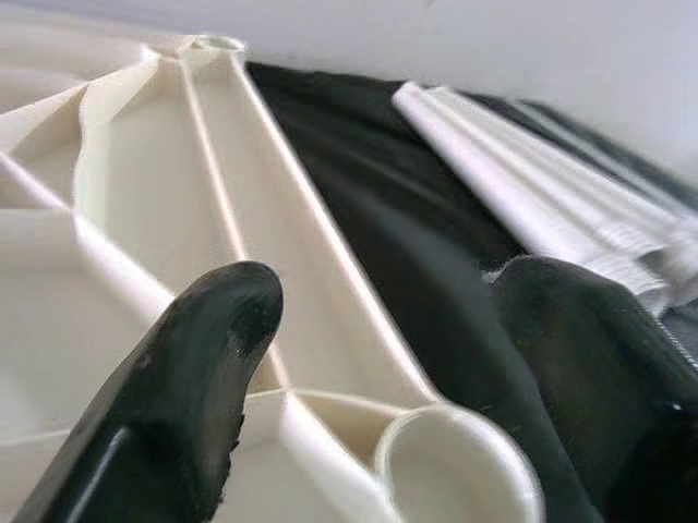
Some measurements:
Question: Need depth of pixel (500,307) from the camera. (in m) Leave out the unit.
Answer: 0.100

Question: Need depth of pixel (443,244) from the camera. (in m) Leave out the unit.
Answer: 0.374

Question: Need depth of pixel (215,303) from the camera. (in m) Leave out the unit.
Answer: 0.074

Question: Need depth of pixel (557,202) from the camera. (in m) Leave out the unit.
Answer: 0.427

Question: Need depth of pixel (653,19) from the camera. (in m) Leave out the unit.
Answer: 0.826

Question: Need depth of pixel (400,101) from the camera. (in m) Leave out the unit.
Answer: 0.640

